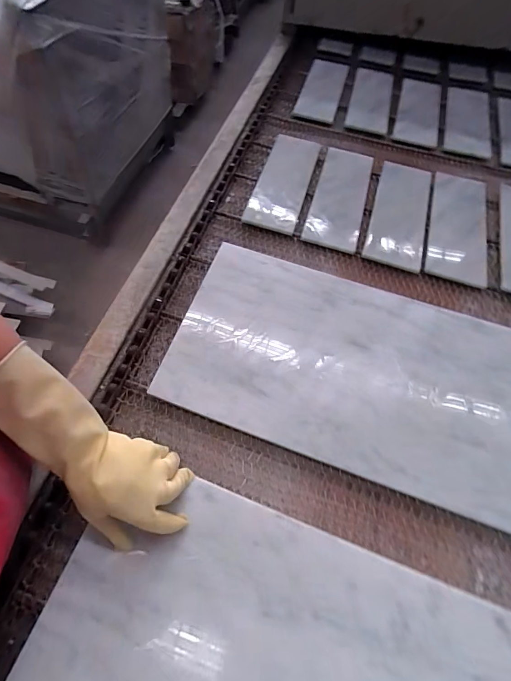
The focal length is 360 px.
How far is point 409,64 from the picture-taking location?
1.067 meters

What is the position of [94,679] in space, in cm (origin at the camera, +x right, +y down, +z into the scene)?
(-15.7, 32.1, 35.7)

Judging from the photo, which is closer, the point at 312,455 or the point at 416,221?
the point at 312,455

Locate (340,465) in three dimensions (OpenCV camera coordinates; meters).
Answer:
(0.105, 0.158, 0.493)

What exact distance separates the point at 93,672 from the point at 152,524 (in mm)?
136

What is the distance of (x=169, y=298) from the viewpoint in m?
0.584

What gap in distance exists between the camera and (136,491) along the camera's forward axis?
0.379 metres

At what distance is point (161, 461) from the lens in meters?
0.416

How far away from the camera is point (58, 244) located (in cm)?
157.8

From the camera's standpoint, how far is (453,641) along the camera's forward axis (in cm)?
42.6

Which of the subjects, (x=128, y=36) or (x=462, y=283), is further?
(x=128, y=36)

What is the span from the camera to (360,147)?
852mm

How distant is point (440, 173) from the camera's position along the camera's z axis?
815 millimetres

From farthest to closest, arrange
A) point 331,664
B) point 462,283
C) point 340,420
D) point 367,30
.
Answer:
point 367,30 → point 462,283 → point 340,420 → point 331,664

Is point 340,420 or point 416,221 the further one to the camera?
point 416,221

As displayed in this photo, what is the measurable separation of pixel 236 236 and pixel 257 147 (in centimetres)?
28.0

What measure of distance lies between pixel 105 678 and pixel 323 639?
0.220 m

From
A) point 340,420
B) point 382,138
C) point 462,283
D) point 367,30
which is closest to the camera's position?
point 340,420

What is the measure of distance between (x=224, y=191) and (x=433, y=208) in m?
0.433

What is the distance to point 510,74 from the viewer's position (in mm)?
1107

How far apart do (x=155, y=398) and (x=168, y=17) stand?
1746 mm

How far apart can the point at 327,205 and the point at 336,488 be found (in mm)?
515

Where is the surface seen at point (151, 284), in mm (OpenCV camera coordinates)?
(-180, -99, 583)
